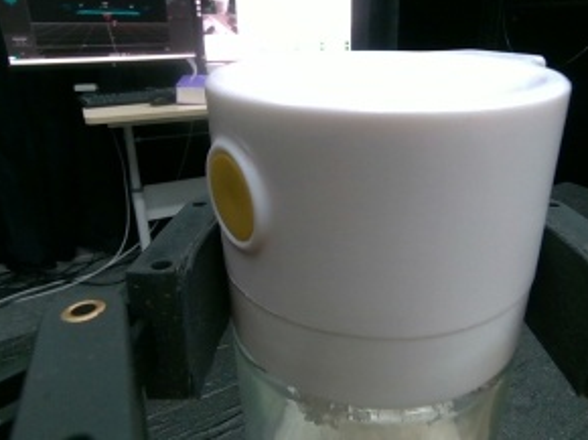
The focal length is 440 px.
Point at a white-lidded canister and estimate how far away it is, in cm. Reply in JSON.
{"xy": [382, 159], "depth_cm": 4.9}
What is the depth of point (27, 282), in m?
1.771
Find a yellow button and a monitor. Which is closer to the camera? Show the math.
Yellow button: pixel (230, 187), depth ~ 6.0 cm
Monitor: pixel (92, 9), depth ~ 143.3 cm
Depths: 6.0 < 143.3
Closer: yellow button
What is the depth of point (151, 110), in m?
1.304
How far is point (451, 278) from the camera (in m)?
0.056
